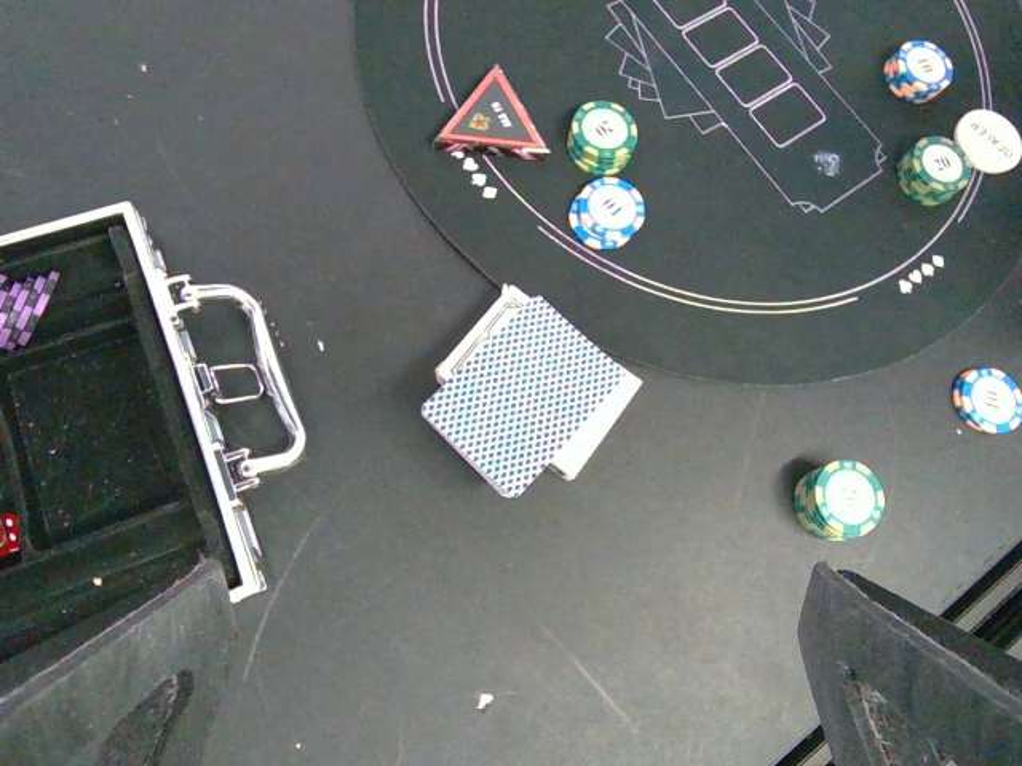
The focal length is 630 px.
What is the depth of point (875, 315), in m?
0.383
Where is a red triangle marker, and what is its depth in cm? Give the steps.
Location: (491, 123)
Endpoints: (463, 102), (531, 158)
Size in pixels = √((531 − 463)² + (158 − 102)²) = 88 px
Real size ≈ 5.2 cm
Distance from the camera = focal length × real size ÷ size in pixels = 630 × 5.2 ÷ 88 = 37.2 cm
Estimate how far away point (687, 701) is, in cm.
31.8
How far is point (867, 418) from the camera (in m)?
0.367
